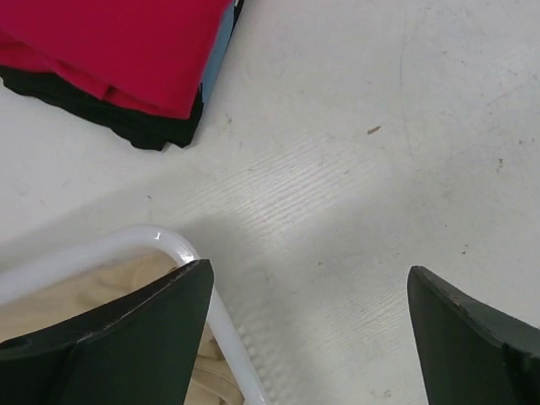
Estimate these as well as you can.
Query: If this photo were flipped top-to-bottom, on which side of centre would the white basket near 17,282 be: left or right?
Result: left
Query: If the goal is to get the white basket near 17,282 farther from the photo's vertical midline, should I tap its right or left side?
Result: right
